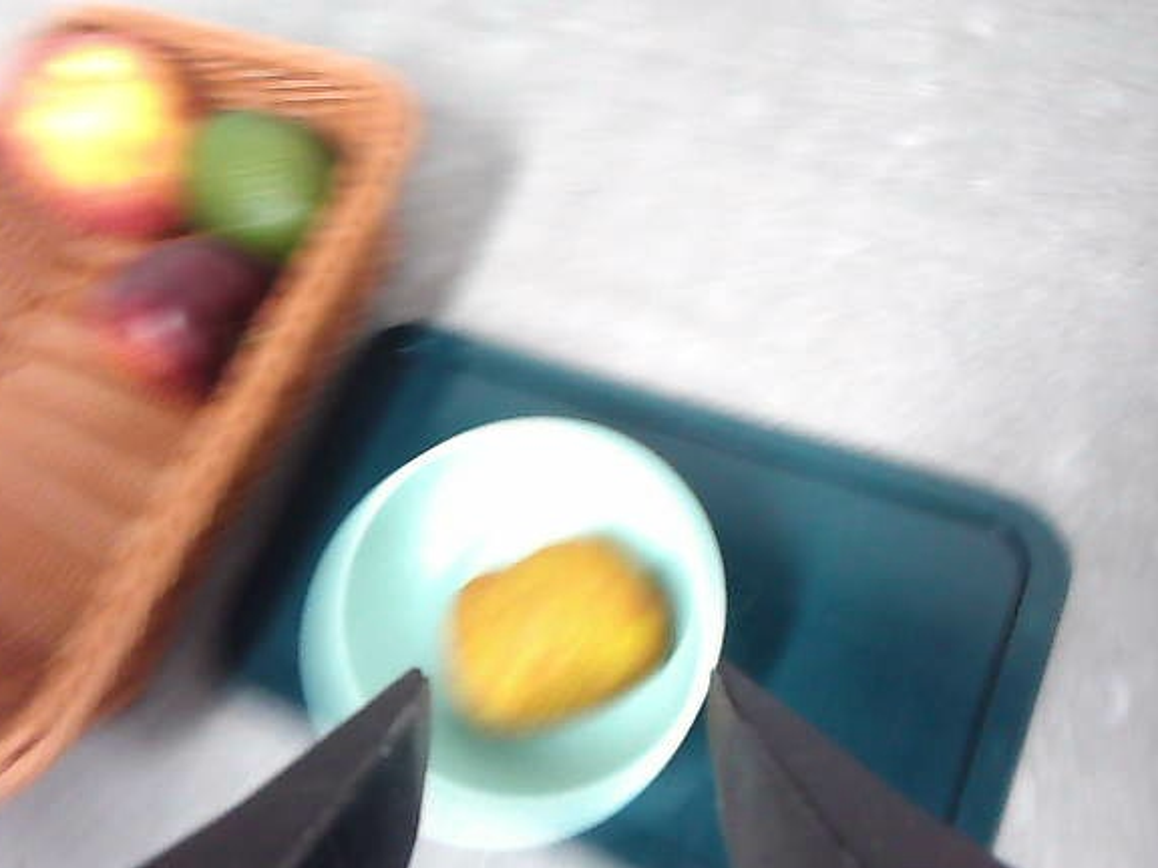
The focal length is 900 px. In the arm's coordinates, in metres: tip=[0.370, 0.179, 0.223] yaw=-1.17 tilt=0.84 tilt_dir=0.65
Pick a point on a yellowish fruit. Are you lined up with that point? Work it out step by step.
Yellowish fruit: pixel (260, 183)
Where the gripper would land if it went straight down: (718, 814)
Offset right in the picture ≈ -0.143 m
Offset up in the picture ≈ 0.213 m
Picture right, in the arm's axes = (cos(yaw), sin(yaw)) = (cos(-1.17), sin(-1.17)) = (0.390, -0.921)
Picture up, in the arm's axes = (-sin(yaw), cos(yaw)) = (0.921, 0.390)
Move = offset right × picture right + offset up × picture up = -0.143 × (0.390, -0.921) + 0.213 × (0.921, 0.390) = (0.140, 0.215) m
New position = tip + move = (0.370, 0.179) + (0.140, 0.215) = (0.510, 0.394) m
Distance to move = √(0.140² + 0.215²) = 0.257 m
Lined up (within 0.02 m)? 0.257 ≥ 0.02, so no
